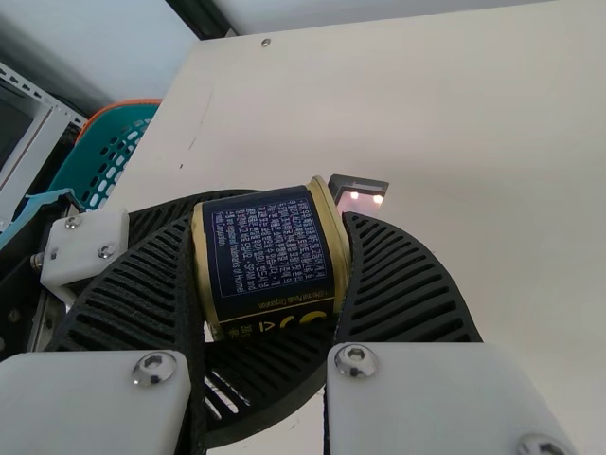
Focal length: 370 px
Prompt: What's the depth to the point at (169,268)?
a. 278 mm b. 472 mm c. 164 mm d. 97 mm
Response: d. 97 mm

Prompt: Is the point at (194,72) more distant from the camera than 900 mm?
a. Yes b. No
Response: b. No

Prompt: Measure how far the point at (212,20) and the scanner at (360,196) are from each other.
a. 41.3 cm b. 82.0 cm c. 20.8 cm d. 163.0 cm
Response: a. 41.3 cm

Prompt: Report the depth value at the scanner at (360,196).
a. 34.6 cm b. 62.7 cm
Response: a. 34.6 cm

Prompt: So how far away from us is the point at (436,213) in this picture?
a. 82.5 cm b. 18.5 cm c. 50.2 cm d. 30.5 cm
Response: d. 30.5 cm

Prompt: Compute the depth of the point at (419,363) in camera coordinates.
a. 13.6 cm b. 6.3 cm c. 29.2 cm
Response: b. 6.3 cm

